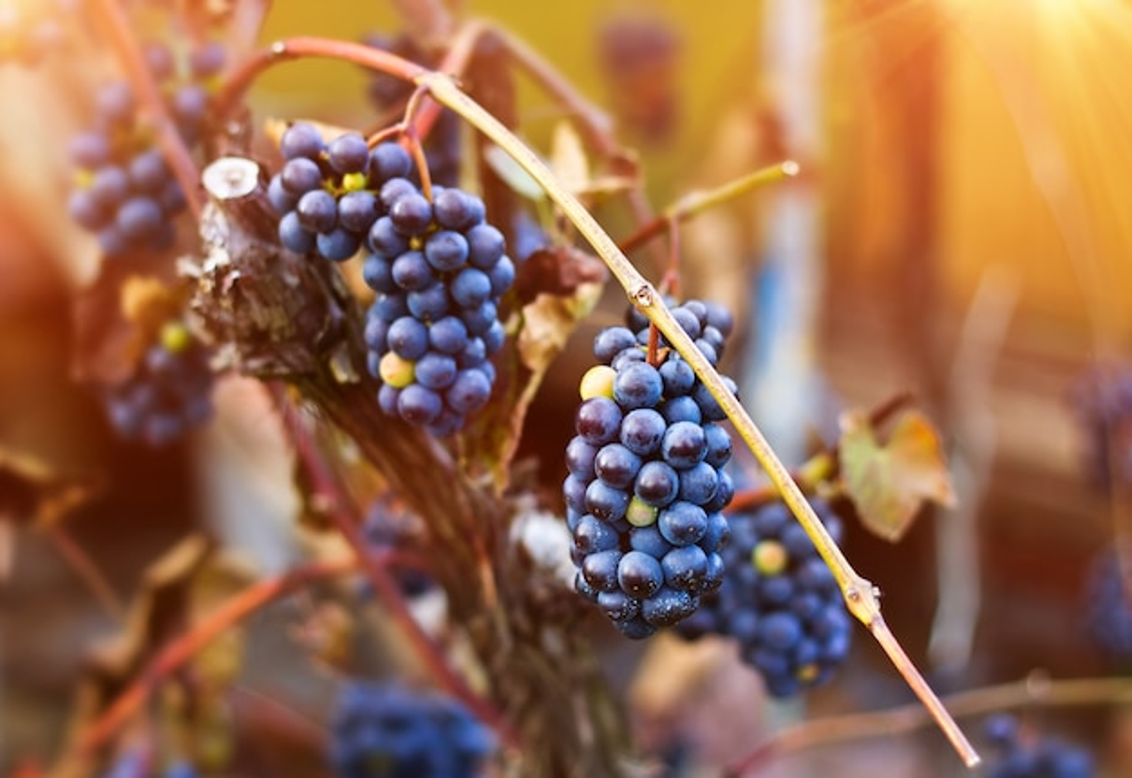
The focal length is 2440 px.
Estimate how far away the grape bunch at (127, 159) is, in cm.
101.1
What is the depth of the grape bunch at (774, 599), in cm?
99.5
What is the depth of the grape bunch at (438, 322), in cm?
84.5
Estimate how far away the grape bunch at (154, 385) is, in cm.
106.5
